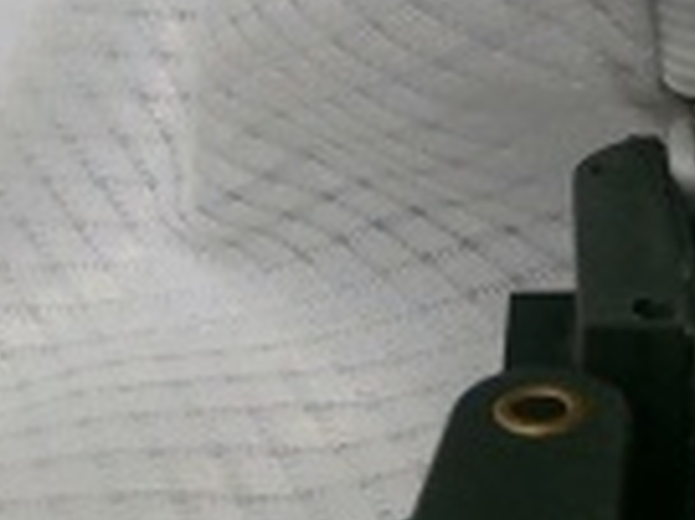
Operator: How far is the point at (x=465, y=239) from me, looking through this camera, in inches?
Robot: About 4.9 inches.
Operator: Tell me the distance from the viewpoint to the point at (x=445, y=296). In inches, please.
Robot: About 5.0 inches.
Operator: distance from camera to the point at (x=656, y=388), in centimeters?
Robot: About 7.3 centimeters.
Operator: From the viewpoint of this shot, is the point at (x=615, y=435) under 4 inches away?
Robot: Yes.
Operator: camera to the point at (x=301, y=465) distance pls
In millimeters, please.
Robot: About 138 millimeters.
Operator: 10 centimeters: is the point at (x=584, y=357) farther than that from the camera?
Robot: No.
